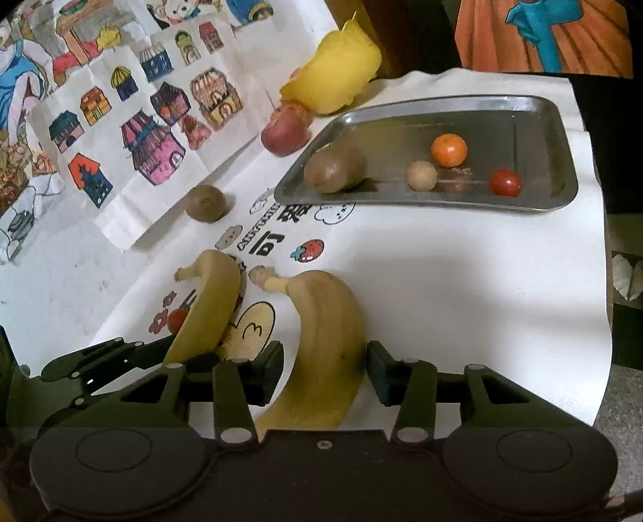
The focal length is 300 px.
Q: I'd like to know how much farther the spot at pixel x=193, y=207 is than the spot at pixel x=416, y=227 from where the camera is. Answer in millimetres. Leave out the unit.
A: 121
Q: I'd like to know how much farther the spot at pixel x=187, y=120 is than the spot at pixel x=373, y=186 from where the camera is. Answer in millimetres. Leave out the unit.
A: 103
Q: I'd like to know how much farther the spot at pixel x=426, y=55 is than the spot at pixel x=314, y=21 from where the camera is. Answer in millimetres. Leave out the unit.
A: 139
